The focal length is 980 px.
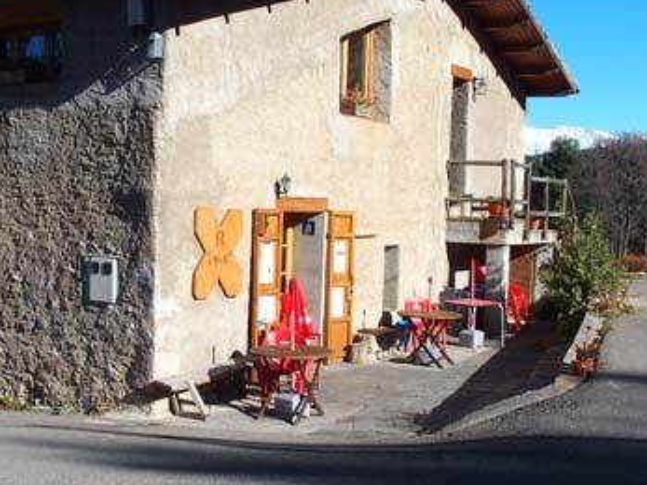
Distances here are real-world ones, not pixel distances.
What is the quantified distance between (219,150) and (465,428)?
149 inches

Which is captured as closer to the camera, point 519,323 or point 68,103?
point 68,103

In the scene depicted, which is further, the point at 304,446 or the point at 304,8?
the point at 304,8

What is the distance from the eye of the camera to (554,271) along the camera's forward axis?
16908 millimetres

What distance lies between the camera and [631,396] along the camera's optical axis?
30.1 ft

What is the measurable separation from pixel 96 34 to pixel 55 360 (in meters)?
3.41

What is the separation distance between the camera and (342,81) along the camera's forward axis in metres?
13.0

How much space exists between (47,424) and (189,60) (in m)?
3.83

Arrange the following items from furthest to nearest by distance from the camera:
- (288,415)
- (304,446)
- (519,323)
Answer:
(519,323)
(288,415)
(304,446)

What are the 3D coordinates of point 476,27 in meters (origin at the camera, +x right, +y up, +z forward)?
(2.71, 3.84, 17.60)

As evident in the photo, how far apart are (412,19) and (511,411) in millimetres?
7353

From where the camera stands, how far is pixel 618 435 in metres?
7.63

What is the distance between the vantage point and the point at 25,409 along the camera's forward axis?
10.2 metres

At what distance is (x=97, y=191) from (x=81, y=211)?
0.32 metres

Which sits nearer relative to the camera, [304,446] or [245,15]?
[304,446]

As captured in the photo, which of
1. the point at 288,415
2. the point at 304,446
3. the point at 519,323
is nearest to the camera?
the point at 304,446

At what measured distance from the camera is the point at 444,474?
6.53 metres

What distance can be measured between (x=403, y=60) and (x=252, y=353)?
6121 millimetres

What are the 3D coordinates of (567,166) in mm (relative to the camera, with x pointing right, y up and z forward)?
(12939, 4035, 53065)

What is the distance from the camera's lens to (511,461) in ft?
22.5

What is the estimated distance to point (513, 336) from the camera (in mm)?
16802

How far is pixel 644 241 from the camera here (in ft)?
175

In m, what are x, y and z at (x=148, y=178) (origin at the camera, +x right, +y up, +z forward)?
(-1.71, 0.63, 9.42)
